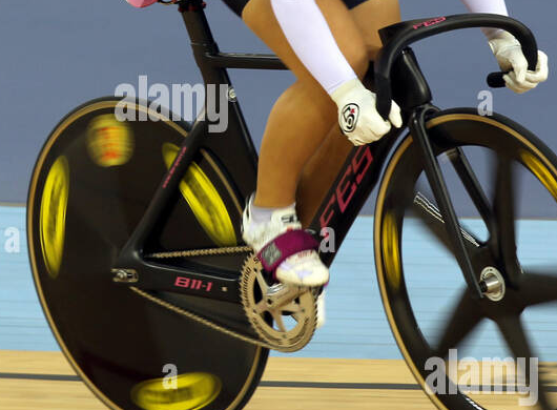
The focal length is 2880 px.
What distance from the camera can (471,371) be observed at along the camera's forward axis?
16.5 feet

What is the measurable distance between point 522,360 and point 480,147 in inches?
14.2

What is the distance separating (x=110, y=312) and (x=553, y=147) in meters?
5.21

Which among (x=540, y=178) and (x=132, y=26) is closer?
(x=540, y=178)

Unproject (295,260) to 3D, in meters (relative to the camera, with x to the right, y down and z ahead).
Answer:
(0.03, 0.10, 5.04)

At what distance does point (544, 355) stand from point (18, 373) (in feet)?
6.91

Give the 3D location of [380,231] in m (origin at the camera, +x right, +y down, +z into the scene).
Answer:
(0.18, 0.05, 5.12)

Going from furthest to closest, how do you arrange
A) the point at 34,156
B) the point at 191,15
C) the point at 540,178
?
1. the point at 34,156
2. the point at 191,15
3. the point at 540,178

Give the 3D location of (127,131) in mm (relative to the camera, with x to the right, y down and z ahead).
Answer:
(-301, -146, 5737)

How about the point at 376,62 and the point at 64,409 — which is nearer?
the point at 376,62

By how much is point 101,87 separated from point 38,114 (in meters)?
0.28

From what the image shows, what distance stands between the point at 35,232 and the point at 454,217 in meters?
1.42

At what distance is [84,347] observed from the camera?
231 inches

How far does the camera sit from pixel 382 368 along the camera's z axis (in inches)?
261

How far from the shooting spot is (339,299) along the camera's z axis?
317 inches

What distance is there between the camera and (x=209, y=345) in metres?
5.63

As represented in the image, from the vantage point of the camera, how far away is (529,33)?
4811mm

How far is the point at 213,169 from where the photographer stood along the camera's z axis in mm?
5491

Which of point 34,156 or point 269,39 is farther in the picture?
point 34,156

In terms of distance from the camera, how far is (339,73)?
15.5ft

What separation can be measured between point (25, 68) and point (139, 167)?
6371 millimetres

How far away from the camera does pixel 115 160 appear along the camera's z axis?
19.0 ft

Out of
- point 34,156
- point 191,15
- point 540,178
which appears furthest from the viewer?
point 34,156
